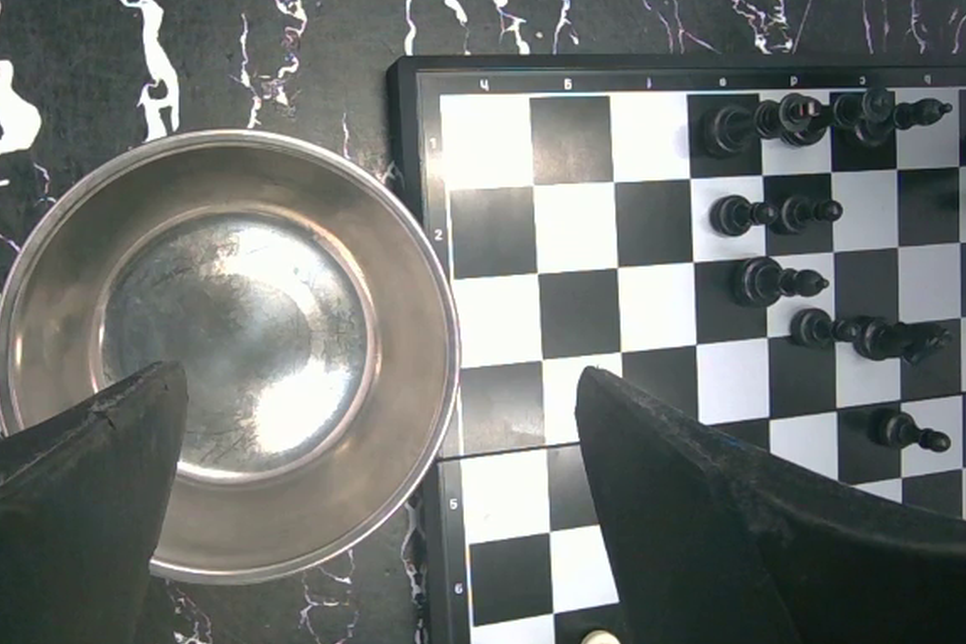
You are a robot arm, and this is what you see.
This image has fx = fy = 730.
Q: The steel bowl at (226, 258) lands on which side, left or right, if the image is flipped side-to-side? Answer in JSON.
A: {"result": "right"}
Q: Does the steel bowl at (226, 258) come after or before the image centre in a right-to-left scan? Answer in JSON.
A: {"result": "after"}
